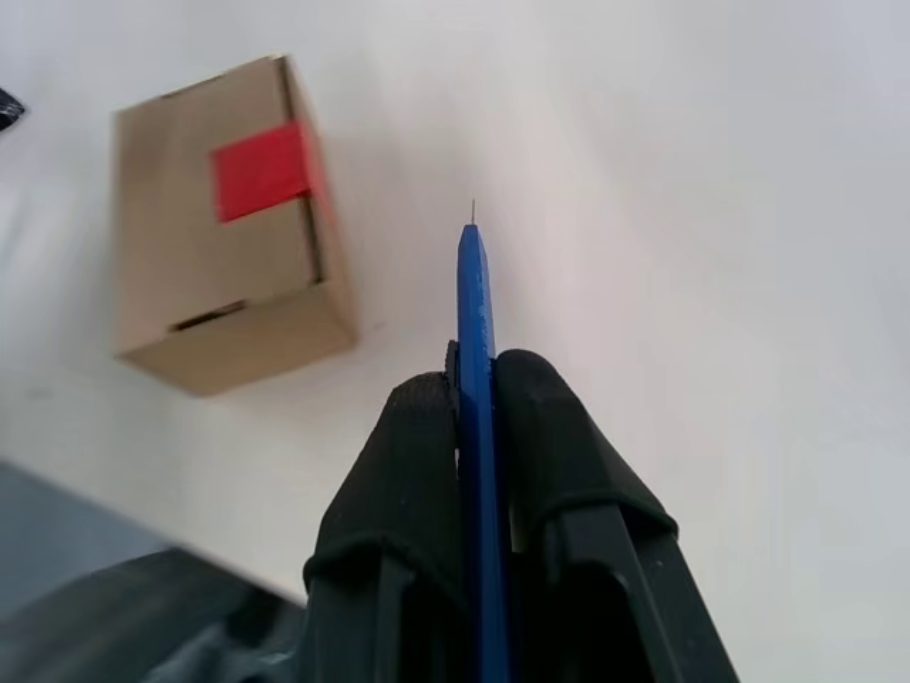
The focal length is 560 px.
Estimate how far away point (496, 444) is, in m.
0.076
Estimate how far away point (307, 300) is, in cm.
23.0
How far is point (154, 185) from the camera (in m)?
0.276
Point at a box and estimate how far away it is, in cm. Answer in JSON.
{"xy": [232, 273], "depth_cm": 24.0}
